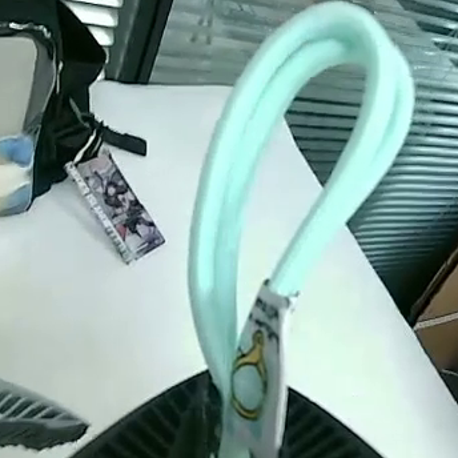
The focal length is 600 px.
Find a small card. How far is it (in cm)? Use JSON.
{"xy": [117, 209], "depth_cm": 52.4}
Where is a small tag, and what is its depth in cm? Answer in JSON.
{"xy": [260, 386], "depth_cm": 11.6}
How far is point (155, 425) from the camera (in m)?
0.113
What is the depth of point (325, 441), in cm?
11.0
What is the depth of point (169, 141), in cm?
63.3
